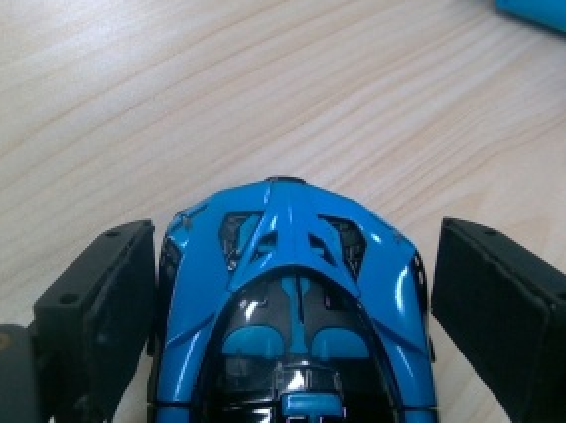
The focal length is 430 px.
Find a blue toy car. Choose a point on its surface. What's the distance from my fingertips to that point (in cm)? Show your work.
Where the fingertips would meet: at (291, 249), depth ~ 11.4 cm
Blue toy car: at (290, 342), depth ~ 9.5 cm
Ahead = object depth - fingertip depth = 9.5 - 11.4 = -1.9 cm
Right of the fingertips ~ -0.2 cm
Down from the fingertips ~ 1.9 cm
Distance = sqrt(ahead**2 + right**2 + down**2) = sqrt((-1.9)**2 + (-0.2)**2 + 1.9**2) = 2.7 cm
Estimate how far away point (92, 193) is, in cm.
13.4
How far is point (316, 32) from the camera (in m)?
0.177
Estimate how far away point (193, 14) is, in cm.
17.3
